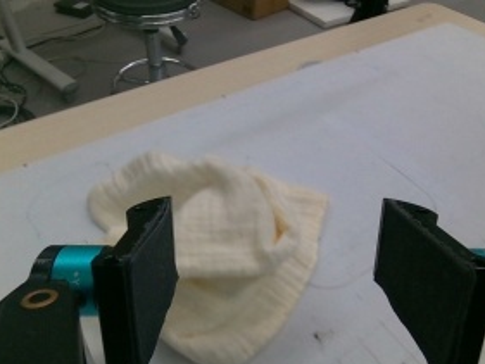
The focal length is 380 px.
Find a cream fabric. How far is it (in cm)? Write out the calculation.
Location: (249, 219)
Opposite edges: (163, 339), (226, 162)
Size in the image = sqrt((226 - 163)^2 + (339 - 162)^2) = 188 px
Physical size ≈ 11.2 cm
Distance from the camera = focal length * physical size / size in the image = 380 * 11.2 / 188 = 22.6 cm
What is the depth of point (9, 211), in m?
0.277
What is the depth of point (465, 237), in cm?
28.7
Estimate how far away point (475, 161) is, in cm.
35.0
